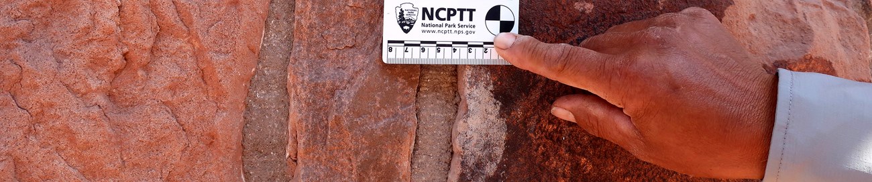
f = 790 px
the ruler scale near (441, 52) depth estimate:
0.496 m
